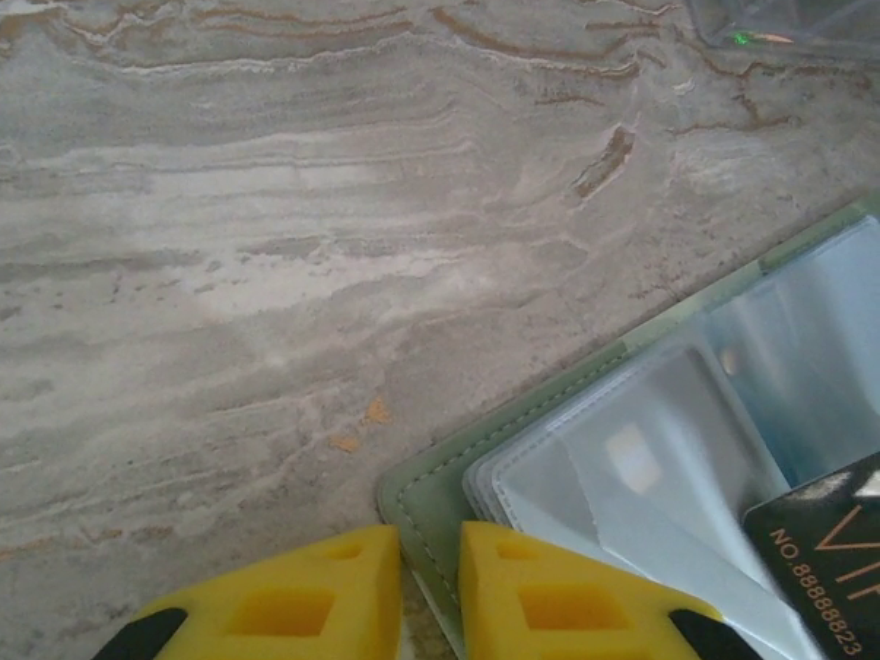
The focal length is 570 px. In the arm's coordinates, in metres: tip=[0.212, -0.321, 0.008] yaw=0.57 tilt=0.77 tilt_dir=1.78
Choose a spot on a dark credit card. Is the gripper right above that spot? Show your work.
Dark credit card: pixel (816, 535)
Spot straight below the gripper: (423, 552)
Error right in the picture ≈ 0.071 m
Error up in the picture ≈ 0.001 m
Picture right, in the arm's axes = (cos(yaw), sin(yaw)) = (cos(0.57), sin(0.57)) = (0.842, 0.540)
Picture up, in the arm's axes = (-sin(yaw), cos(yaw)) = (-0.540, 0.842)
Move = error right × picture right + error up × picture up = 0.071 × (0.842, 0.540) + 0.001 × (-0.540, 0.842) = (0.059, 0.039) m
New position = tip + move = (0.212, -0.321) + (0.059, 0.039) = (0.271, -0.282) m
Distance to move = √(0.059² + 0.039²) = 0.071 m
Lined up (within 0.02 m)? 0.071 ≥ 0.02, so no
